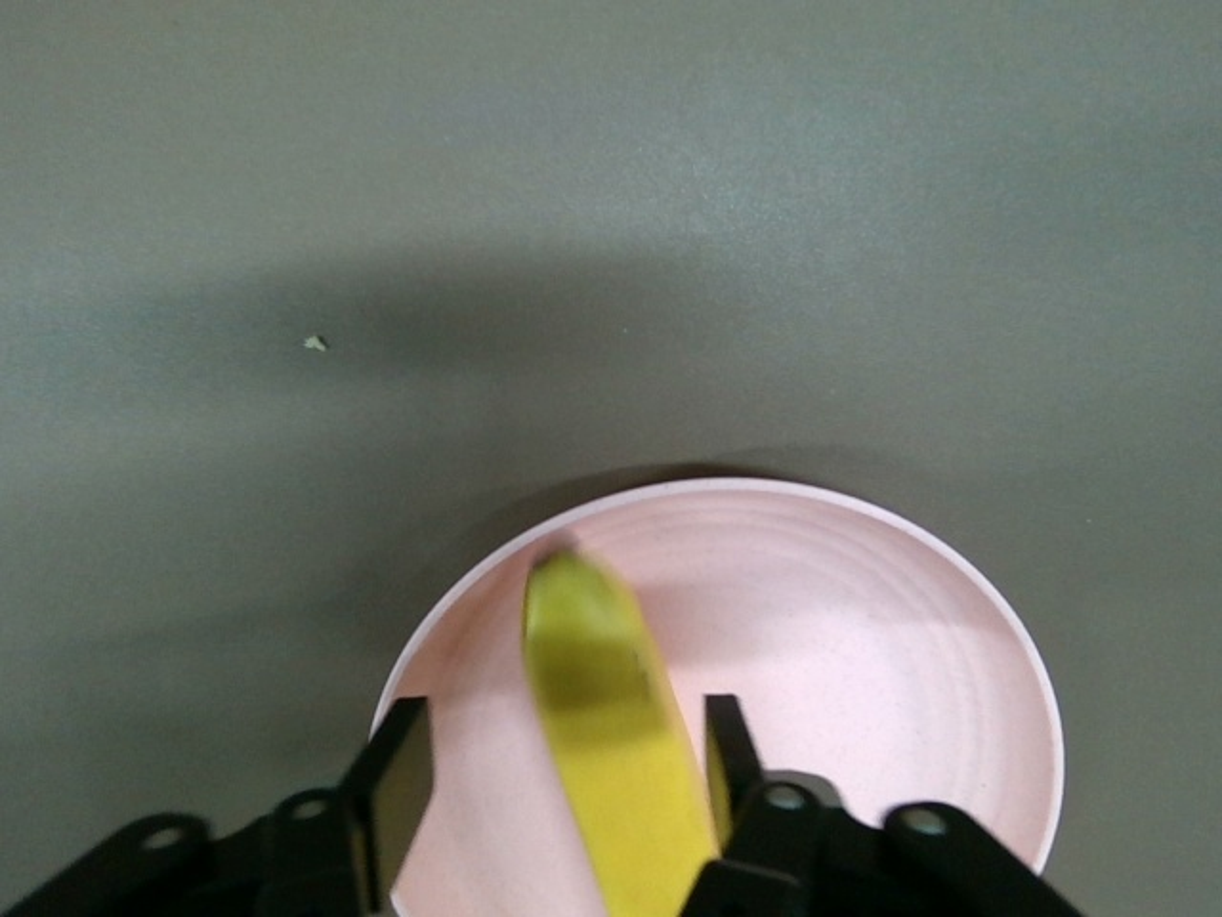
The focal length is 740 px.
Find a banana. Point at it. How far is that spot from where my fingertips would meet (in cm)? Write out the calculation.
Where the fingertips would meet: at (566, 730), depth ~ 16.4 cm
Banana: at (615, 734), depth ~ 18.5 cm
Ahead = object depth - fingertip depth = 18.5 - 16.4 = 2.1 cm
Right of the fingertips ~ 1.1 cm
Down from the fingertips ~ 0.9 cm
Distance = sqrt(ahead**2 + right**2 + down**2) = sqrt(2.1**2 + 1.1**2 + 0.9**2) = 2.5 cm
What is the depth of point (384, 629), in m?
0.218
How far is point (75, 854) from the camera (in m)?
0.236
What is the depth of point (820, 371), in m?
0.202
